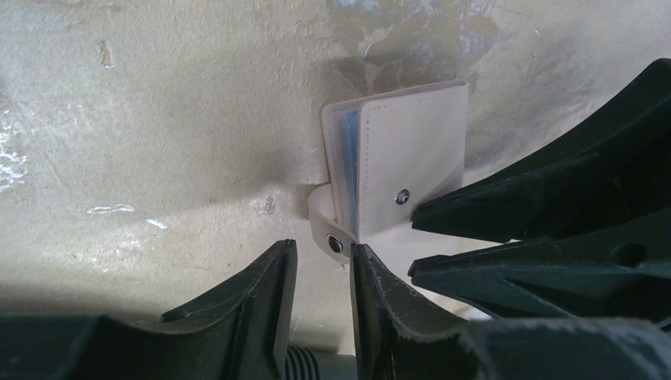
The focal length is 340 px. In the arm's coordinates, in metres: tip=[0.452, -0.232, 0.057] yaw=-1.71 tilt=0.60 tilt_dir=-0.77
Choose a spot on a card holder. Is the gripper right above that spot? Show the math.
Card holder: pixel (395, 132)
Spot straight below the gripper: (296, 210)
Offset right in the image ≈ 0.040 m
Offset up in the image ≈ 0.045 m
Image right, in the arm's axes = (cos(yaw), sin(yaw)) = (cos(-1.71), sin(-1.71)) = (-0.139, -0.990)
Image up, in the arm's axes = (-sin(yaw), cos(yaw)) = (0.990, -0.139)
Move = offset right × image right + offset up × image up = 0.040 × (-0.139, -0.990) + 0.045 × (0.990, -0.139) = (0.039, -0.046) m
Goal = tip + move = (0.452, -0.232) + (0.039, -0.046) = (0.491, -0.278) m
Distance to move = √(0.039² + (-0.046)²) = 0.060 m
Lined up (within 0.02 m)? 0.060 ≥ 0.02, so no
